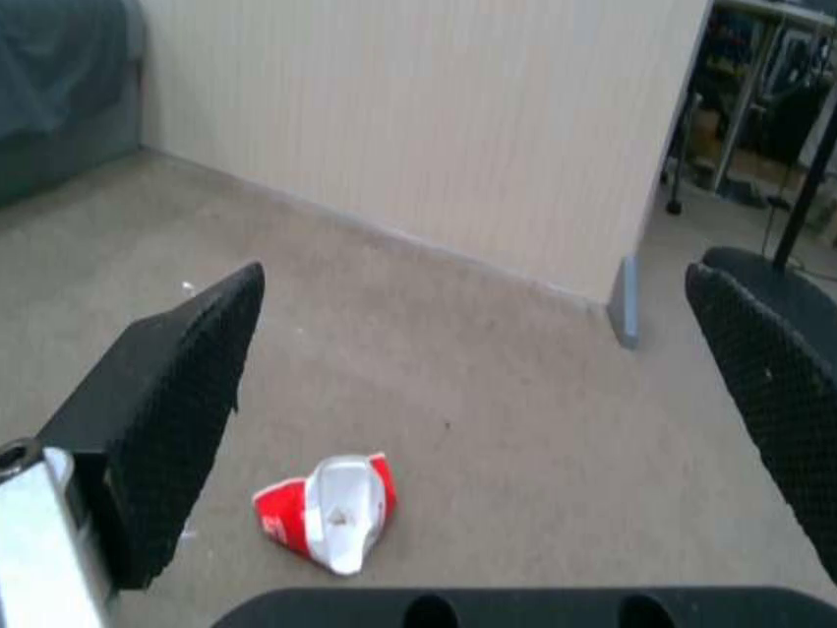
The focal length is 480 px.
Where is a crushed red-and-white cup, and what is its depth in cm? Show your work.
Position in the image: (328, 516)
Endpoints: (282, 543), (394, 490)
Apparent size = √((394 − 282)² + (543 − 490)²) = 124 px
Actual size ≈ 13.6 cm
Depth = focal length × actual size / apparent size = 480 × 13.6 / 124 = 52.6 cm
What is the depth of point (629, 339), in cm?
105.4
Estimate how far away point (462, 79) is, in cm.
107.6
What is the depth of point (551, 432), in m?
0.774
